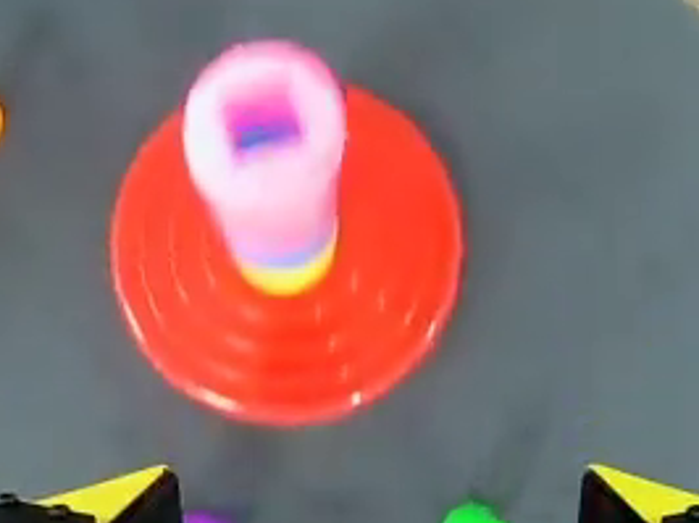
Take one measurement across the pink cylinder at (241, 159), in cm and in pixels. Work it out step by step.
True size ~ 3.2 cm
Edge pixels: (187, 159), (340, 159)
Size in the image = 340 - 187 = 153 px
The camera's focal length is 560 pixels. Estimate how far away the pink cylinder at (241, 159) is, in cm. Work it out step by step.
Distance from the camera = focal length * true size / size in the image = 560 * 3.2 / 153 = 11.7 cm
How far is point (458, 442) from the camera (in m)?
0.28
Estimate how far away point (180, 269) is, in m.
0.24
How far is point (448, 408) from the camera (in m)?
0.28
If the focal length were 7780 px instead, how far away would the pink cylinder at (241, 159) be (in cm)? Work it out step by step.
Distance from the camera = focal length * true size / size in the image = 7780 * 3.2 / 153 = 162.7 cm
